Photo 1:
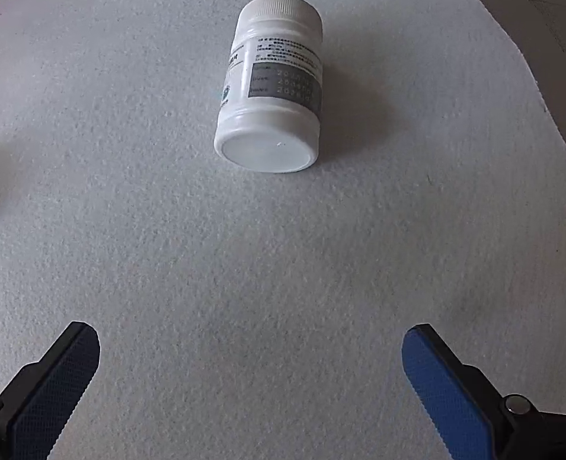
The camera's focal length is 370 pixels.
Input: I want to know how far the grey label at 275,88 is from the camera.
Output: Around 12.0 cm
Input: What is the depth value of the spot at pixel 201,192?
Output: Around 15.1 cm
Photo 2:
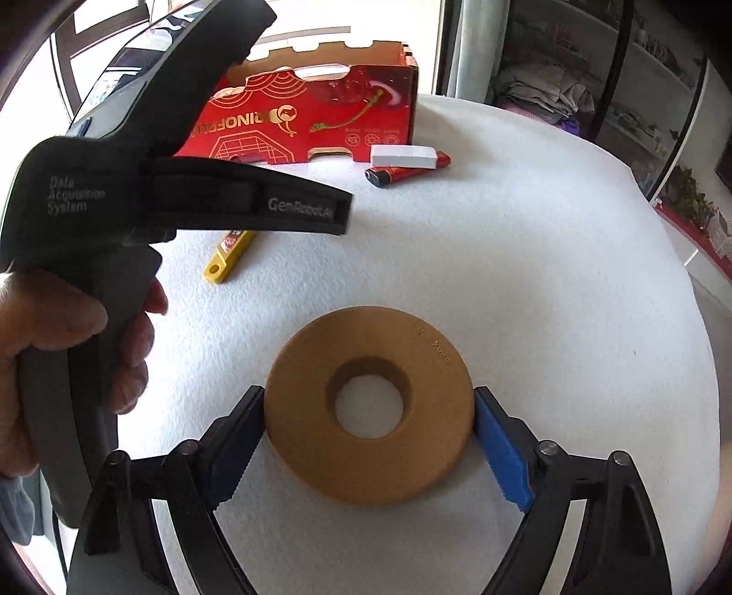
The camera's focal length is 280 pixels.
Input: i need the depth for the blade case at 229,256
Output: Around 15.4 cm
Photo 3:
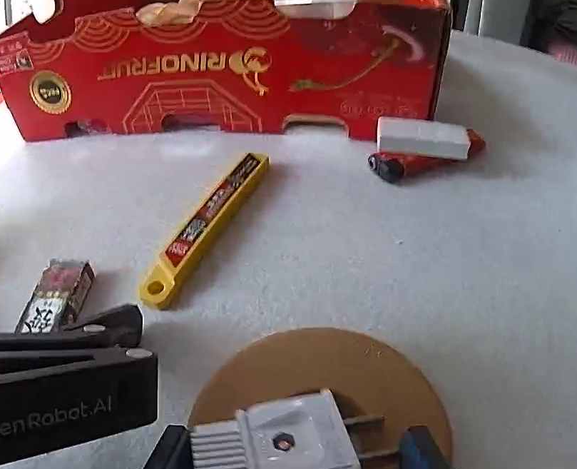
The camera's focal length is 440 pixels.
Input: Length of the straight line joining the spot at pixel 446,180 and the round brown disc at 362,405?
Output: Around 14.5 cm
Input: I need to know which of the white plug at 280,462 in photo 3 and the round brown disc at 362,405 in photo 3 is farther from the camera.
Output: The round brown disc
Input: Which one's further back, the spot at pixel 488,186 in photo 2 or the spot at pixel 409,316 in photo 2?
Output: The spot at pixel 488,186 in photo 2
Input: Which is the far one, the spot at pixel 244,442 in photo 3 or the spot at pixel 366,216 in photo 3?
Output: The spot at pixel 366,216 in photo 3
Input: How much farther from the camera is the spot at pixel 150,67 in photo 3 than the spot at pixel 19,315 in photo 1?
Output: 10.0 cm
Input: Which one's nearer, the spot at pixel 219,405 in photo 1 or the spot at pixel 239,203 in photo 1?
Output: The spot at pixel 219,405 in photo 1
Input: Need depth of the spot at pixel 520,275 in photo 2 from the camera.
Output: Around 15.6 cm
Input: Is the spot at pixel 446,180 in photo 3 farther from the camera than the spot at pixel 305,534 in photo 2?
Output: Yes
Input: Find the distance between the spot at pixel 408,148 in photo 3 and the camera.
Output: Around 22.6 cm
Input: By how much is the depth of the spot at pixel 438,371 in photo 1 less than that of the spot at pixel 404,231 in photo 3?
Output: 11.3 cm
